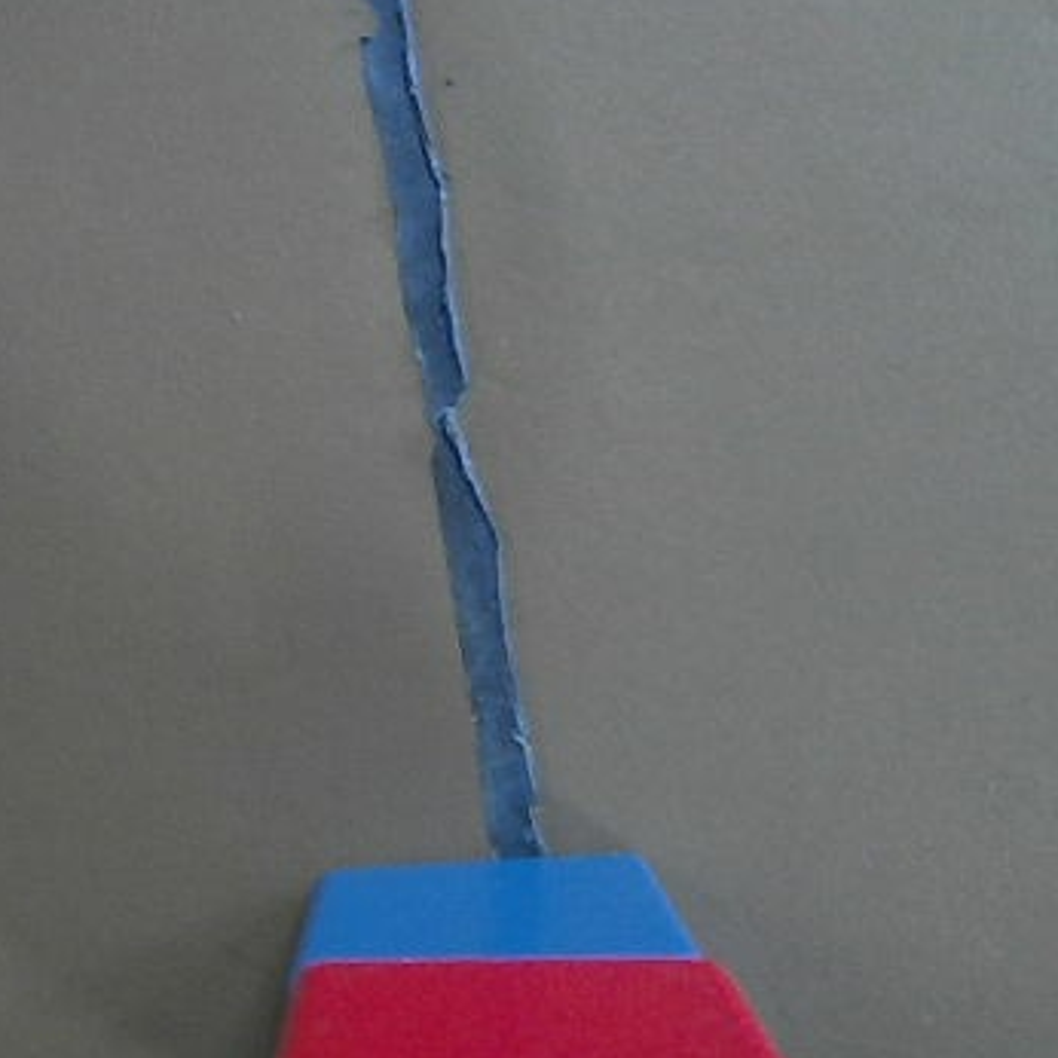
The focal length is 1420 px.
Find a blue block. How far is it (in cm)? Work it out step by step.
Pixel: (637, 921)
Edges: (311, 917), (672, 906)
Size in the image = √((672 − 311)² + (917 − 906)²) = 361 px
True size ≈ 4.8 cm
Distance = focal length × true size / size in the image = 1420 × 4.8 / 361 = 18.9 cm
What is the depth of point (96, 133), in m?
0.21
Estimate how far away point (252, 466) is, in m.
0.22
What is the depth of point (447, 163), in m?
0.21
